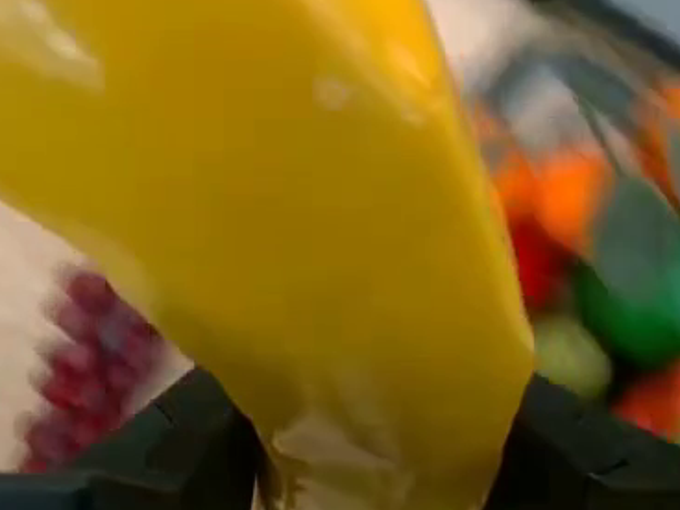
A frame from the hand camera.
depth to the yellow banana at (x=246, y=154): 5.0 cm.
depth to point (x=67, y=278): 36.1 cm.
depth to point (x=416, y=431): 7.1 cm.
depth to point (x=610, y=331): 24.9 cm.
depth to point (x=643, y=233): 21.6 cm.
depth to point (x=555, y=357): 25.2 cm.
